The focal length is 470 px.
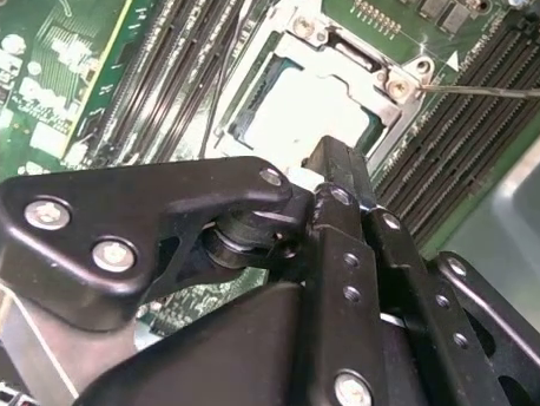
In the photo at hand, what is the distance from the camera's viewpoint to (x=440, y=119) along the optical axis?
0.198 metres

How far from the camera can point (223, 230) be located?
10.8 cm

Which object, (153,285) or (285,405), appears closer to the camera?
(285,405)

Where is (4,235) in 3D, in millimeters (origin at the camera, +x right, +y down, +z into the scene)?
(-36, 4, 66)

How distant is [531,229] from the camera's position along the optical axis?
7.29 inches

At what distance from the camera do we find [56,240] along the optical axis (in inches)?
2.66

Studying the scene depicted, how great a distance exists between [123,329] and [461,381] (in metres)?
0.053

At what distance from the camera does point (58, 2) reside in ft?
0.628

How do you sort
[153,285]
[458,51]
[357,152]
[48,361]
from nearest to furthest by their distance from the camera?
[48,361] → [153,285] → [357,152] → [458,51]

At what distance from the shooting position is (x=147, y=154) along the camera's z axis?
0.708 ft

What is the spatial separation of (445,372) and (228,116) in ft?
0.507

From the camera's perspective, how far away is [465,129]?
20.1 cm

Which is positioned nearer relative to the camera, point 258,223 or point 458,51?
point 258,223

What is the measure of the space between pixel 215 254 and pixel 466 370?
59mm

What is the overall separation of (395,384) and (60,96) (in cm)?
19.1

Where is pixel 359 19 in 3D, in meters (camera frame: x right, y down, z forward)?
(0.036, -0.075, 0.186)

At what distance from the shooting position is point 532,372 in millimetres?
95

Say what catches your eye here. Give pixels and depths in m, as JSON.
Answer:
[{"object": "cpu", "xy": [305, 115], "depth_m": 0.198}]
